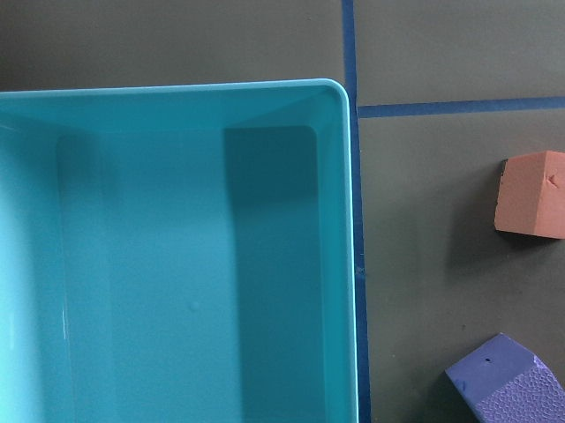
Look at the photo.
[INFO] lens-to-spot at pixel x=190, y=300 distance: 36 centimeters
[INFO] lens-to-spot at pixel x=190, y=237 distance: 36 centimeters
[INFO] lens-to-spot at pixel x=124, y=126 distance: 33 centimeters
